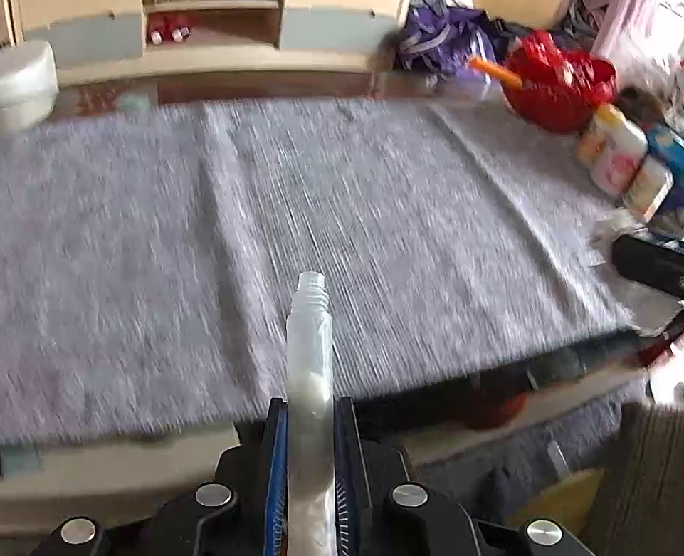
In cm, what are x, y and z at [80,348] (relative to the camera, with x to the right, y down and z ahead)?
(-17.8, 4.7, 25.8)

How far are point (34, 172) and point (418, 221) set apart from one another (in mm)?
401

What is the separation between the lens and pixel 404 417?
464 millimetres

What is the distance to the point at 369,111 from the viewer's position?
1.805ft

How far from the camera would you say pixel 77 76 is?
1.288 metres

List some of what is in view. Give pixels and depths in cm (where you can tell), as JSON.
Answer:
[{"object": "red bag", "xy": [561, 85], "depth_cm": 57.7}, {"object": "small clear plastic bottle", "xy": [310, 384]}, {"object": "grey cloth", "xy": [184, 242], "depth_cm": 34.0}]

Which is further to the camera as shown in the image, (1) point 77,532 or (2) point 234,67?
(2) point 234,67

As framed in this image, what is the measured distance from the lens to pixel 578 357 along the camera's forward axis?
0.593 m

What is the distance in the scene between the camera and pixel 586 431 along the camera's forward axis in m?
0.723

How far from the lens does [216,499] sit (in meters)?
0.071

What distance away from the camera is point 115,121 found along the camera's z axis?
449 mm

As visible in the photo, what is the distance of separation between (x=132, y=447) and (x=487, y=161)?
1.695 feet

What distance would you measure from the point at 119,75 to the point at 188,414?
1581mm

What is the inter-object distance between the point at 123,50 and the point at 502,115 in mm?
1366

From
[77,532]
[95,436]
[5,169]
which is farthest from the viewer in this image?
[5,169]

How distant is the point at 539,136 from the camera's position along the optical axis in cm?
61.4

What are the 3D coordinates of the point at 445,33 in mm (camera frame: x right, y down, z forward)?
(440, -1012, 1576)

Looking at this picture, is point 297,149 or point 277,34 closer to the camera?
point 297,149
